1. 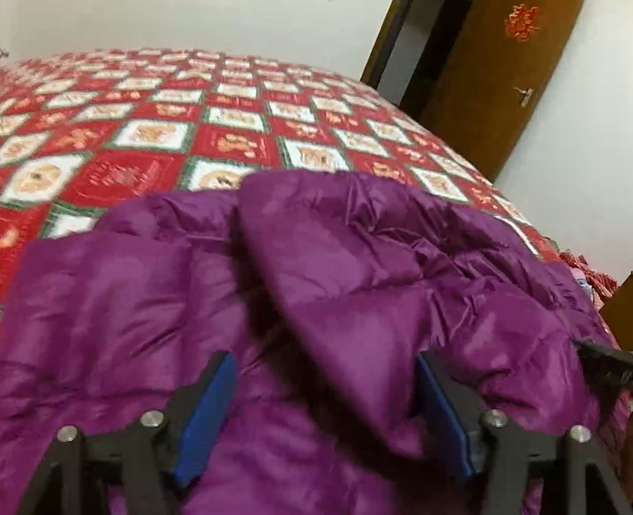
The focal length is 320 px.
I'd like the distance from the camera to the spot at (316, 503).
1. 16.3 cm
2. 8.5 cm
2. 8.5 cm
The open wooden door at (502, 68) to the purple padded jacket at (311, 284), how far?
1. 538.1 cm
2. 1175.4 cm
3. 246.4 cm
3. 246.4 cm
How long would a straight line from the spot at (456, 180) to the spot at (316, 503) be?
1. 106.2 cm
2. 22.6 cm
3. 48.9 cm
3. 48.9 cm
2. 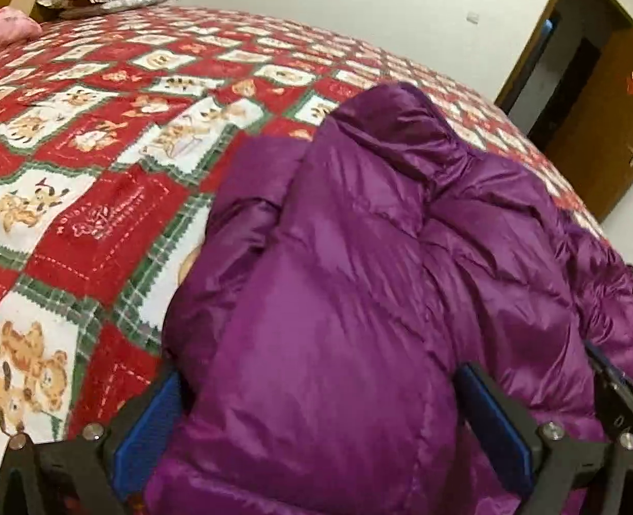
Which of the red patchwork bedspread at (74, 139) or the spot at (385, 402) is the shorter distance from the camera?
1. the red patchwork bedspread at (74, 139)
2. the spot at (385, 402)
2. the spot at (385, 402)
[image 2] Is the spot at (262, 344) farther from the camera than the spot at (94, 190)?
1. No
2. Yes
1. No
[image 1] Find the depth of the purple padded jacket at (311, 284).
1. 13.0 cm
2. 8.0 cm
1. 13.0 cm
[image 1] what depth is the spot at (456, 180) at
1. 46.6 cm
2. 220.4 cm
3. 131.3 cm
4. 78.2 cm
1. 46.6 cm
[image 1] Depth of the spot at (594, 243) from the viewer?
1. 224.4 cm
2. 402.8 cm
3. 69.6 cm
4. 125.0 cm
4. 125.0 cm
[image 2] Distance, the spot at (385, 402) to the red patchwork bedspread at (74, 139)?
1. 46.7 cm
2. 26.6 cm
2. 26.6 cm
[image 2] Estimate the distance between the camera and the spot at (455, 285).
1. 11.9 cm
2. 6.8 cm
1. 11.9 cm
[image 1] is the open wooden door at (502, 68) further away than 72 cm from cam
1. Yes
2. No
1. Yes
